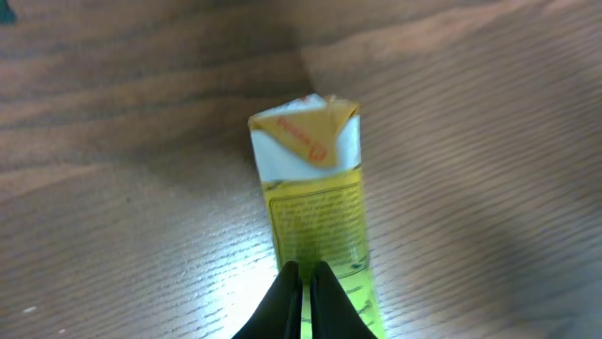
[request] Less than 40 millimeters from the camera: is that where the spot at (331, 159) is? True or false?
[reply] false
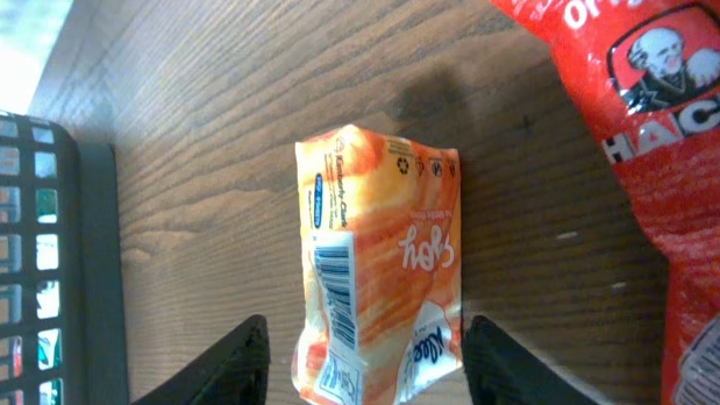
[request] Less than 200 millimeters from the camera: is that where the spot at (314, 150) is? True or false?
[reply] true
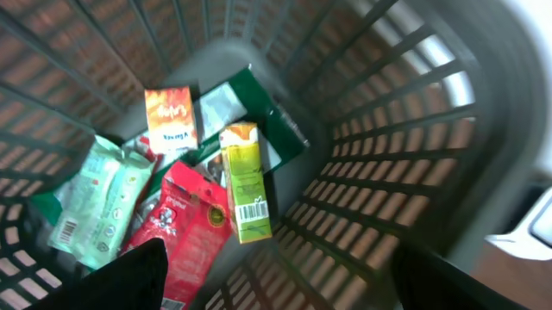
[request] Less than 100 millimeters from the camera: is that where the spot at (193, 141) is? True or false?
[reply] false
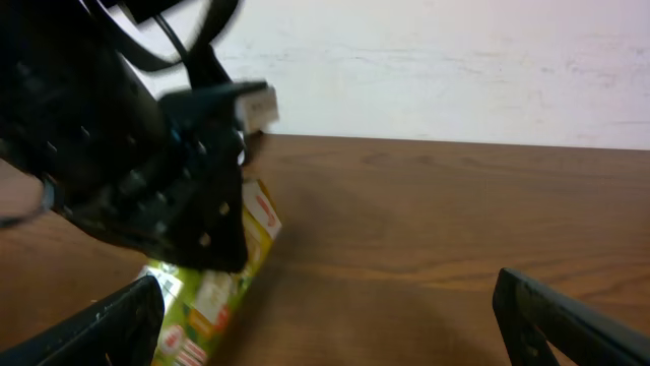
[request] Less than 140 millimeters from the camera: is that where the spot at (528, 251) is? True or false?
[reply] false
